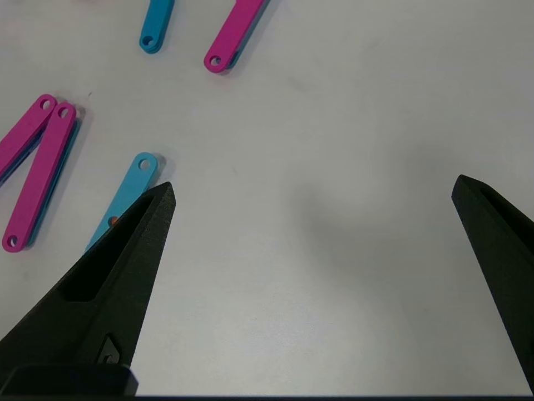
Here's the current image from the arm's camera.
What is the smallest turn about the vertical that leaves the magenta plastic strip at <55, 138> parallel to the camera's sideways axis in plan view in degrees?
72
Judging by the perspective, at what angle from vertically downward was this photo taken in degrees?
16
